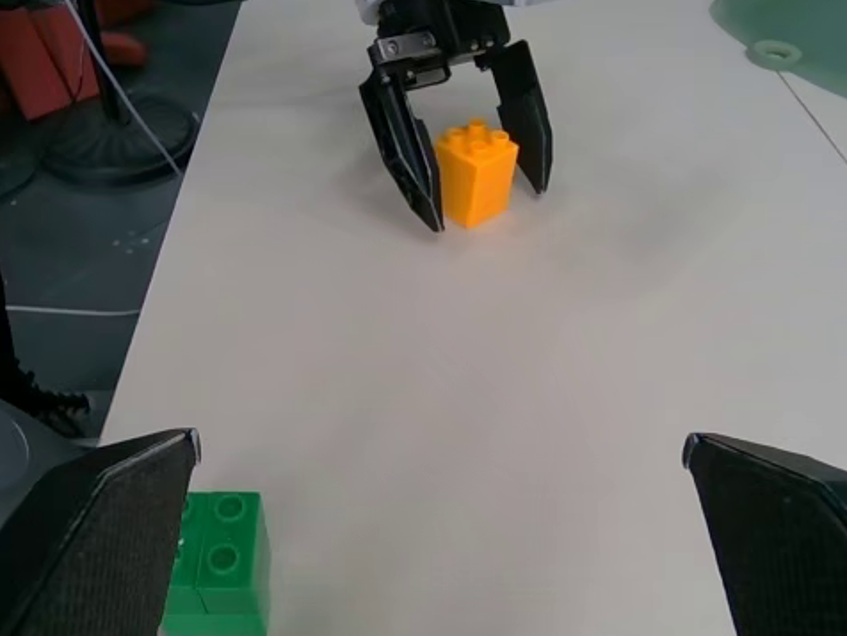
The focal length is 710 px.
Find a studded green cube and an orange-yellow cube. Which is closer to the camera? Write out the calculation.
Studded green cube: at (217, 592), depth ≈ 20.0 cm
Orange-yellow cube: at (474, 155), depth ≈ 35.0 cm
Depths: 20.0 < 35.0
Closer: studded green cube
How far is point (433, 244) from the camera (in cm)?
37.5
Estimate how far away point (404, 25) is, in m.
0.340
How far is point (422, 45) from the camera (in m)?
0.341
